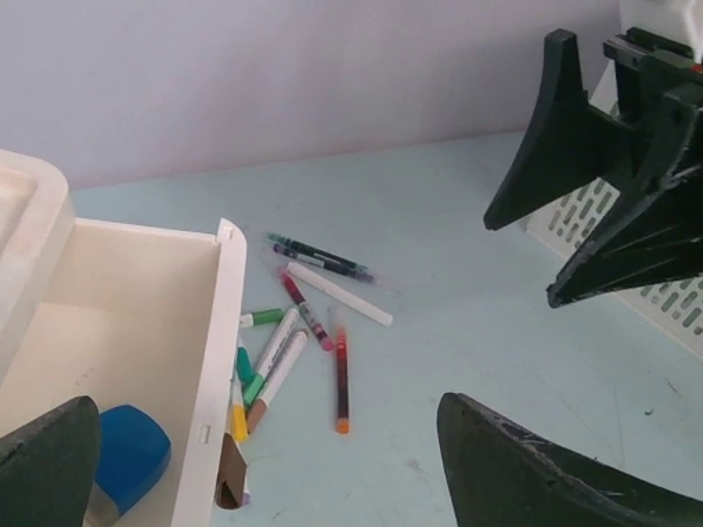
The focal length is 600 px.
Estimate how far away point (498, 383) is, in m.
0.552
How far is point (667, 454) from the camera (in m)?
0.516
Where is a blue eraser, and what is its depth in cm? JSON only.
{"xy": [134, 441], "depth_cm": 28.4}
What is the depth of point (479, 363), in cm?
56.7
